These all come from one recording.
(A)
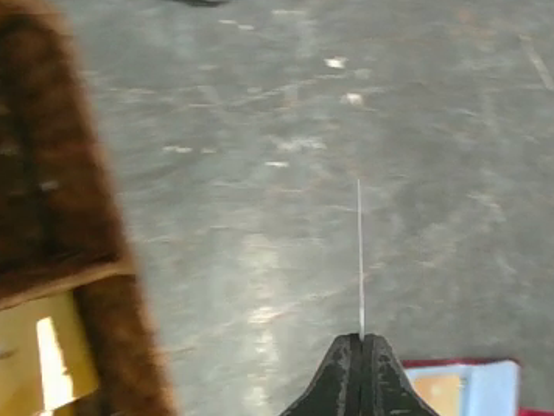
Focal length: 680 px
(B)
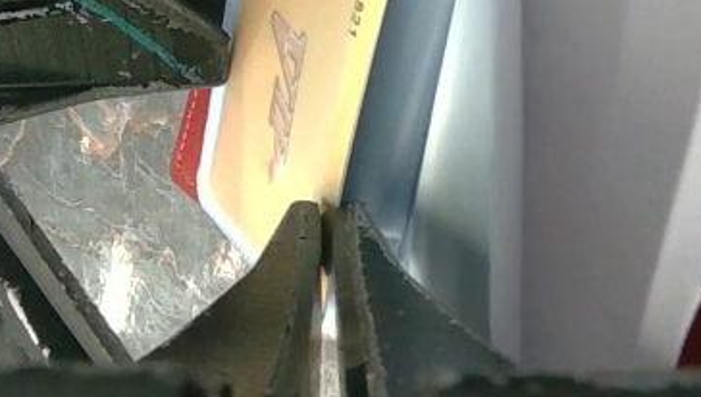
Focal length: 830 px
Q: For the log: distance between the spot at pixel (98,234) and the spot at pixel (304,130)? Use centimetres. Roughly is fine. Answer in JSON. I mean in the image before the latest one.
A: {"result_cm": 17}
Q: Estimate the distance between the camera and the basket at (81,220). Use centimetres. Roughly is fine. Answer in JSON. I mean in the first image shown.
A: {"result_cm": 27}
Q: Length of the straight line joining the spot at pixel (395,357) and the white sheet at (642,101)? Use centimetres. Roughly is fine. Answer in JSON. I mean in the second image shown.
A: {"result_cm": 6}
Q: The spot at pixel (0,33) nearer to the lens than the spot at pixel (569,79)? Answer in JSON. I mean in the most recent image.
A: {"result": false}
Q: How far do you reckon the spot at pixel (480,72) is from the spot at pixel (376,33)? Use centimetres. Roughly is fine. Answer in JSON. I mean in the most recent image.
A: {"result_cm": 2}
